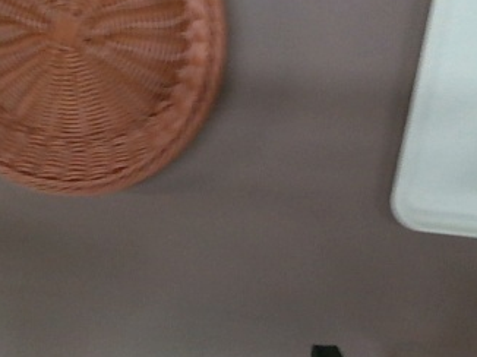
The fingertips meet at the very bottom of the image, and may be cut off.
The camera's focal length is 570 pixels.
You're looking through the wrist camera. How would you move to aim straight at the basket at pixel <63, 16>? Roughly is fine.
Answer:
102 millimeters left, 133 millimeters up.
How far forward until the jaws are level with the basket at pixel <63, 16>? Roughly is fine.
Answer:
Approximately 388 millimeters.
